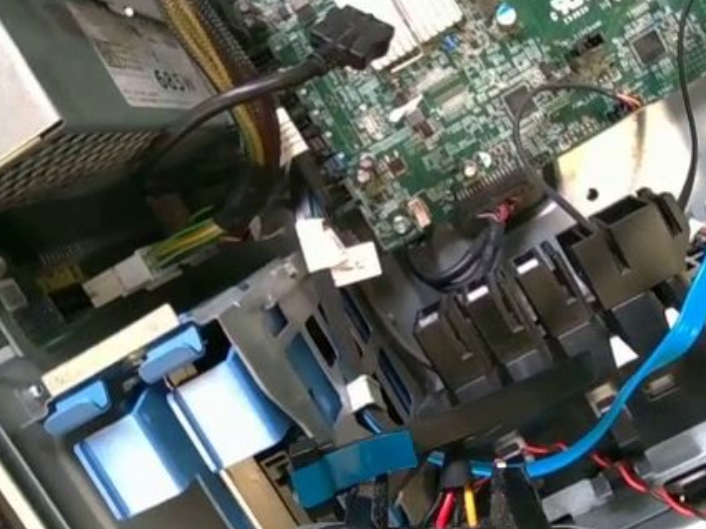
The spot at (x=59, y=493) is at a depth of 19.0cm.
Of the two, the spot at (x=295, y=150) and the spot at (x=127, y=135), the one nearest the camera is the spot at (x=127, y=135).
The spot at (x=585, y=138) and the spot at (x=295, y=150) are 12.9cm apart.
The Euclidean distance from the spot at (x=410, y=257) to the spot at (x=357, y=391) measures 8.9cm.
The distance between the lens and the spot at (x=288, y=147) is 24.9cm.
